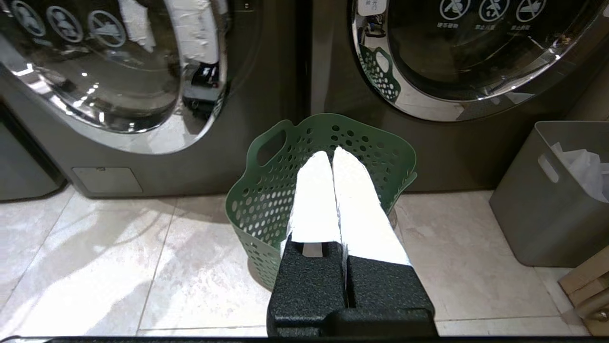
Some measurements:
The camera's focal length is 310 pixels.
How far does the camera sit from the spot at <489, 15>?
Around 579 millimetres
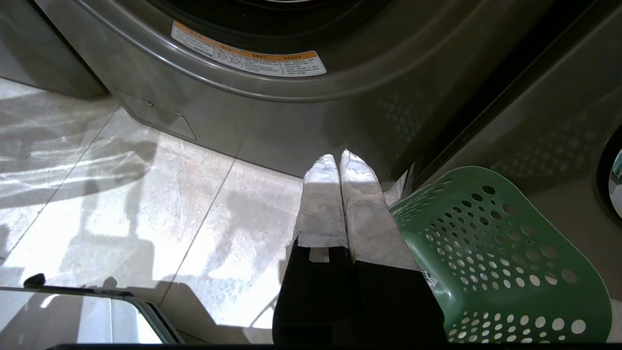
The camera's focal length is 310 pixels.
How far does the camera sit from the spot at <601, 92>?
Around 296 millimetres
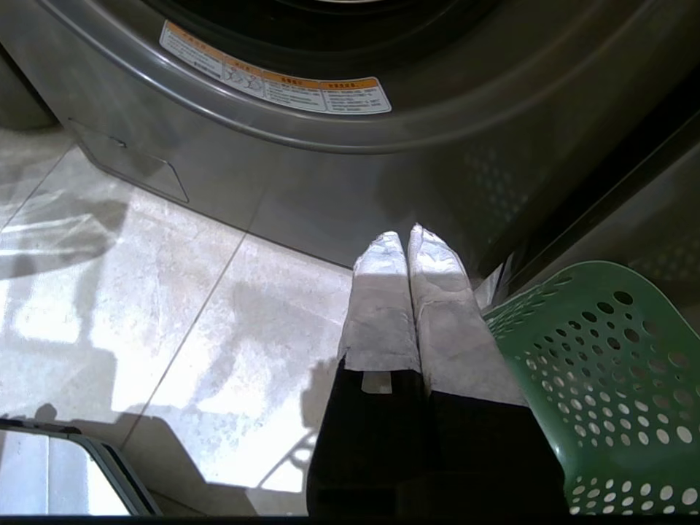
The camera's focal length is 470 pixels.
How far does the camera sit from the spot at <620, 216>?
Around 422 millimetres
